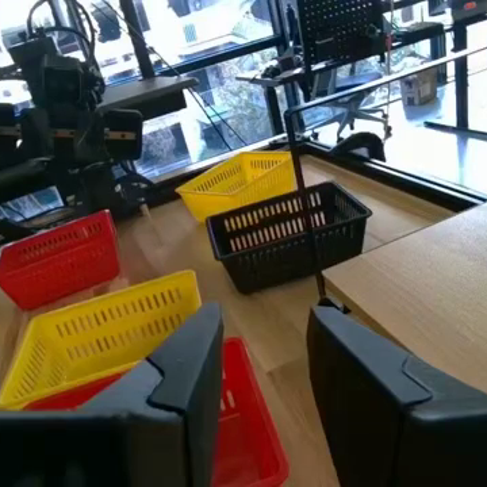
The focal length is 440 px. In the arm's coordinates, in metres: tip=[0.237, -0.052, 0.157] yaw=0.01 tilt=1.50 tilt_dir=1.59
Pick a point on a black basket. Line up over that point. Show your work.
Black basket: at (249, 252)
Going straight down, the gripper lands: below the picture
Gap right in the picture ≈ -0.015 m
Gap up in the picture ≈ 0.287 m
Picture right, in the arm's axes = (cos(yaw), sin(yaw)) = (cos(0.01), sin(0.01)) = (1.000, 0.010)
Picture up, in the arm's axes = (-sin(yaw), cos(yaw)) = (-0.010, 1.000)
Move = gap right × picture right + gap up × picture up = -0.015 × (1.000, 0.010) + 0.287 × (-0.010, 1.000) = (-0.018, 0.287) m
Goal = tip + move = (0.237, -0.052) + (-0.018, 0.287) = (0.219, 0.235) m
Length of the move = √((-0.018)² + 0.287²) = 0.288 m
Lined up before moving (within 0.02 m)? 0.288 ≥ 0.02, so no
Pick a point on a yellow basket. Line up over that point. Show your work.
Yellow basket: at (89, 338)
Going straight down, the gripper lands: below the picture
Gap right in the picture ≈ -0.175 m
Gap up in the picture ≈ 0.242 m
Picture right, in the arm's axes = (cos(yaw), sin(yaw)) = (cos(0.01), sin(0.01)) = (1.000, 0.010)
Picture up, in the arm's axes = (-sin(yaw), cos(yaw)) = (-0.010, 1.000)
Move = gap right × picture right + gap up × picture up = -0.175 × (1.000, 0.010) + 0.242 × (-0.010, 1.000) = (-0.177, 0.240) m
Goal = tip + move = (0.237, -0.052) + (-0.177, 0.240) = (0.060, 0.188) m
Length of the move = √((-0.177)² + 0.240²) = 0.298 m
Lined up before moving (within 0.02 m)? 0.298 ≥ 0.02, so no
